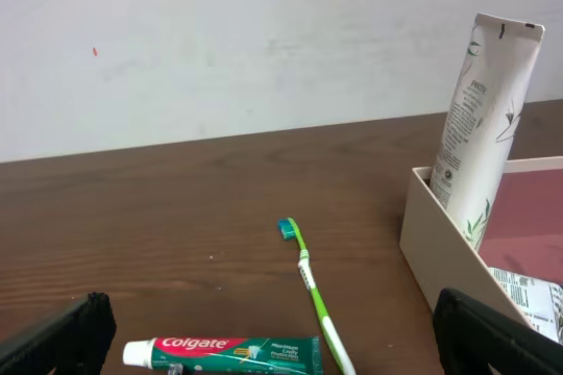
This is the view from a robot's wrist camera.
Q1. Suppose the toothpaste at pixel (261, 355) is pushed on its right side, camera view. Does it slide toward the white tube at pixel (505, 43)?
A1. No.

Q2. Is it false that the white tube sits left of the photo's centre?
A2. Yes.

